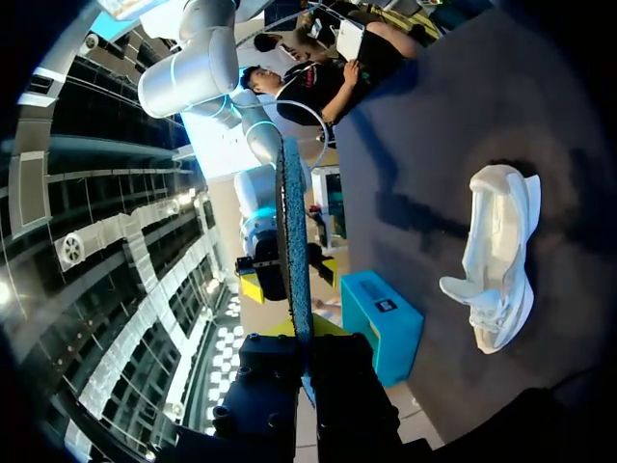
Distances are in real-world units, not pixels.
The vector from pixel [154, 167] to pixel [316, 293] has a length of 5.76 m.
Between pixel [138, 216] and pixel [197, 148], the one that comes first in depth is pixel [197, 148].
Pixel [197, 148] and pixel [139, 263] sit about 3.63 m from each other.
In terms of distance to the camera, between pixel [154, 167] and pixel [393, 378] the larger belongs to pixel [154, 167].
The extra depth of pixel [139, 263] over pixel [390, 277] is 2.78 m.
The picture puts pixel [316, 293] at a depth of 2.65 m.
